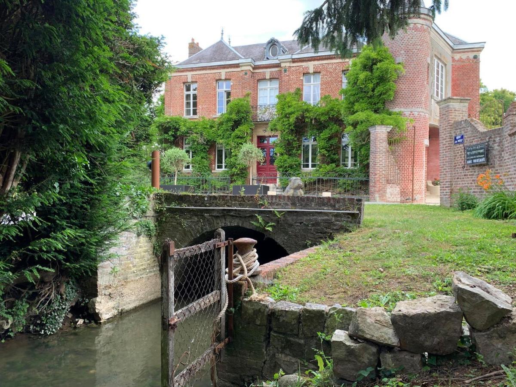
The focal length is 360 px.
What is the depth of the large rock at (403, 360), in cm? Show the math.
Opposite edges: (379, 358), (422, 364)
True size ≈ 30.8 cm
Apparent size = sqrt((422 - 379)^2 + (364 - 358)^2) = 43 px
Distance = focal length * true size / apparent size = 360 * 30.8 / 43 = 257.9 cm
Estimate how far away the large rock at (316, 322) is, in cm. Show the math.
Opposite edges: (314, 303), (314, 336)
True size ≈ 32.7 cm
Apparent size = 336 - 303 = 33 px
Distance = focal length * true size / apparent size = 360 * 32.7 / 33 = 356.7 cm
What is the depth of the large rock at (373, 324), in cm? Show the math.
Opposite edges: (348, 331), (395, 331)
True size ≈ 35.0 cm
Apparent size = 395 - 348 = 47 px
Distance = focal length * true size / apparent size = 360 * 35.0 / 47 = 268.1 cm
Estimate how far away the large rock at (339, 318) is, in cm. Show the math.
Opposite edges: (324, 333), (355, 309)
True size ≈ 36.4 cm
Apparent size = sqrt((355 - 324)^2 + (333 - 309)^2) = 39 px
Distance = focal length * true size / apparent size = 360 * 36.4 / 39 = 336.0 cm
